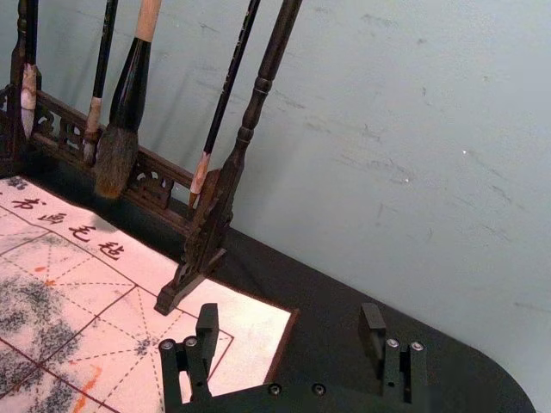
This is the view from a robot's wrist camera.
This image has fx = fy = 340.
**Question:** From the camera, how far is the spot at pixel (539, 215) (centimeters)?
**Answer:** About 34.9 cm from the camera.

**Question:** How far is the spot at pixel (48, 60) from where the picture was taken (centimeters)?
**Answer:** 45.8 cm, roughly.

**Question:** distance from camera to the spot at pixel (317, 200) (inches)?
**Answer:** It's 16.1 in away.

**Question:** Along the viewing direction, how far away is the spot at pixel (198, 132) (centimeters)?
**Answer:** The camera is 42.8 cm from the spot at pixel (198, 132).

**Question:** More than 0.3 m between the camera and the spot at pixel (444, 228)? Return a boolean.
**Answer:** true

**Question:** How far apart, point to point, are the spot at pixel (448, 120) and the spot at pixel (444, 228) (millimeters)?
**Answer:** Best guess: 119 mm.

